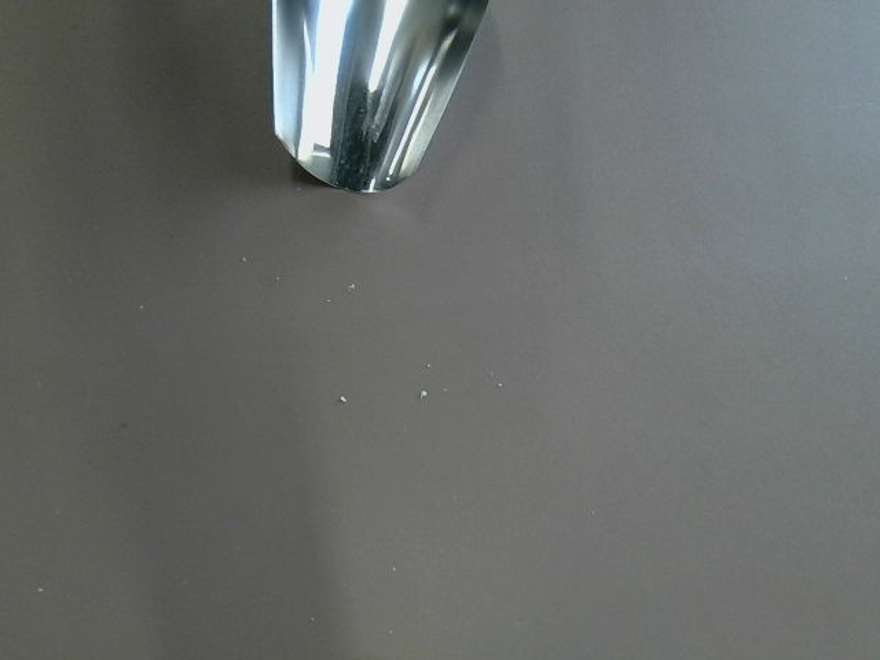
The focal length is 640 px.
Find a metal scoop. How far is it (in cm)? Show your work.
Position in the image: (367, 69)
Opposite edges: (275, 96), (448, 96)
Size in the image = 448 − 275 = 173 px
True size ≈ 7.9 cm
Depth = focal length × true size / size in the image = 640 × 7.9 / 173 = 29.2 cm
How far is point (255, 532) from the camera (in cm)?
31.3
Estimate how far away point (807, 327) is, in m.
0.326
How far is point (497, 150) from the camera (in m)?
0.318
